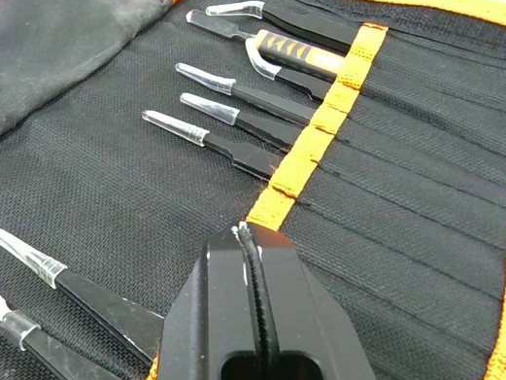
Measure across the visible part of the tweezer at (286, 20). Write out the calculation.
True span ~ 5.7 cm
Endpoints: (227, 3), (352, 39)
Span in pixels = sqrt((352 - 227)**2 + (39 - 3)**2) = 130 px
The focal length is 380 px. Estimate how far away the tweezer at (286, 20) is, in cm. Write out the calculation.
Depth = focal length * true span / span in pixels = 380 * 5.7 / 130 = 16.7 cm
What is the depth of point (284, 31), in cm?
16.4
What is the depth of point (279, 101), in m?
0.139
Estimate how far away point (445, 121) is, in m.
0.134
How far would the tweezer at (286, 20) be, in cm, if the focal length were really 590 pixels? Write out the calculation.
Depth = focal length * true span / span in pixels = 590 * 5.7 / 130 = 25.9 cm
